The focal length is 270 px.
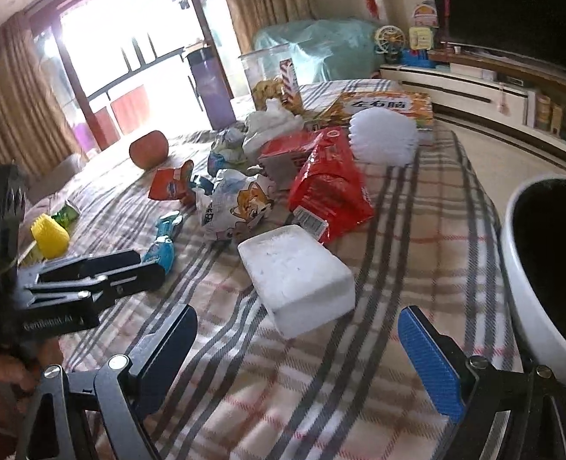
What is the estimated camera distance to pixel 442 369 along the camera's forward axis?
0.214ft

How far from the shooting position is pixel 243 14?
176.0 cm

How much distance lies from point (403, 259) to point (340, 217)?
55 mm

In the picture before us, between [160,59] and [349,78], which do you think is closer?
[349,78]

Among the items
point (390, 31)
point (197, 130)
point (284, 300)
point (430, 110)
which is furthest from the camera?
point (390, 31)

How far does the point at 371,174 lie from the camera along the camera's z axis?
24.3 centimetres

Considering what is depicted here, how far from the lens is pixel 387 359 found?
12.1cm

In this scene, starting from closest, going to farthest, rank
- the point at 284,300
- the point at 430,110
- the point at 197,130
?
the point at 284,300 → the point at 430,110 → the point at 197,130

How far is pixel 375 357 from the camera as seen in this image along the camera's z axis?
124 millimetres

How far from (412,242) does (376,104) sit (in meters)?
0.27

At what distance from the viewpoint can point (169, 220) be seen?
28.9 centimetres

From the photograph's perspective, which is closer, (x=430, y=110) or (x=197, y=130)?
(x=430, y=110)

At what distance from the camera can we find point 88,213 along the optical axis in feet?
1.49

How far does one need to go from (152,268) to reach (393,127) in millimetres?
225

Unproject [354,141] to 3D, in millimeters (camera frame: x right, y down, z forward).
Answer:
(64, -80, 227)

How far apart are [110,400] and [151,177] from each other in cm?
48.3

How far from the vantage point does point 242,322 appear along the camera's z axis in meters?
0.17

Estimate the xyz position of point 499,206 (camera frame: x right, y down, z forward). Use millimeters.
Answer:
(829, -93, 773)

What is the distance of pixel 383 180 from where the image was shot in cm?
23.0

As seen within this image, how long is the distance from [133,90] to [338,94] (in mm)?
3104

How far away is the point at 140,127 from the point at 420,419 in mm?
3460

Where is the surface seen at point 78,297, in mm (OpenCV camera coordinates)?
(-112, 36, 110)

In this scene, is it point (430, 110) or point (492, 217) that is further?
point (430, 110)
